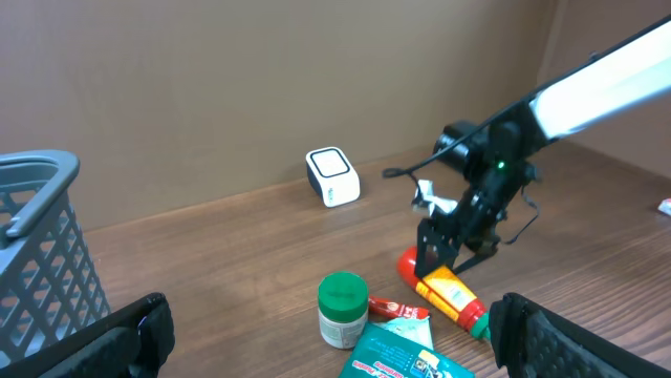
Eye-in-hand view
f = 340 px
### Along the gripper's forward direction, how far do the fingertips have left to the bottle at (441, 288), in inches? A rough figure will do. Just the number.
12

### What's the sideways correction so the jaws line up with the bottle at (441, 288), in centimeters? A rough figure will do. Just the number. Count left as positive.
-15

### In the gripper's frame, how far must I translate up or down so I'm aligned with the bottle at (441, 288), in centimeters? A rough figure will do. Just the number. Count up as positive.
-26

